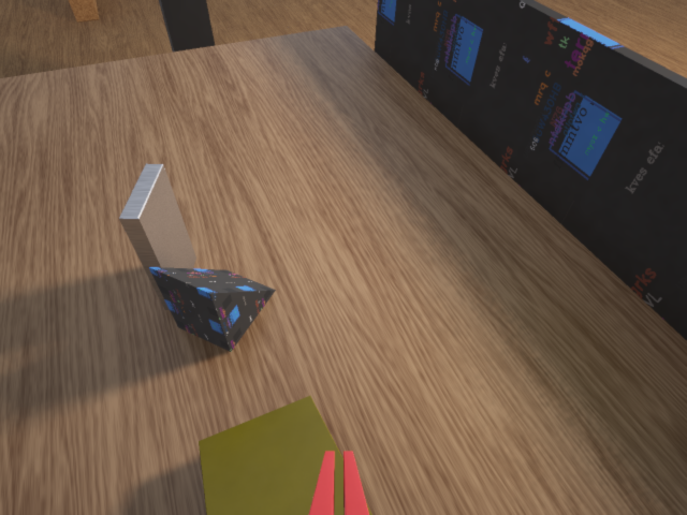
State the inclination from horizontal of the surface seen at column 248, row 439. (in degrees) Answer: 28
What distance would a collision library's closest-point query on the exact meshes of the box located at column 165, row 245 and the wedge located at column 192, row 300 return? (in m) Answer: 0.01
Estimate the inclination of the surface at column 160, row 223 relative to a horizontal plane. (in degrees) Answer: 90
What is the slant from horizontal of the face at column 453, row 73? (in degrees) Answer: 90
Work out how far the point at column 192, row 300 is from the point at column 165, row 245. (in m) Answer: 0.07
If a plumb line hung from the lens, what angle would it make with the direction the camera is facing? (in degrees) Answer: 41
